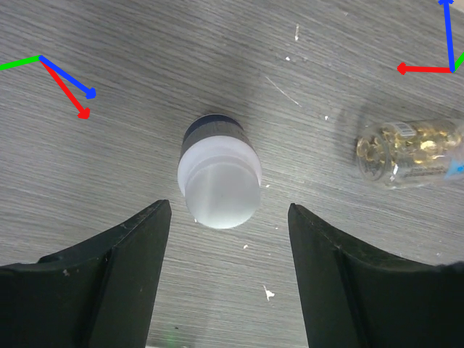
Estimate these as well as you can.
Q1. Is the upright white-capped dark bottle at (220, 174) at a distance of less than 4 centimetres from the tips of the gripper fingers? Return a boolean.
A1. true

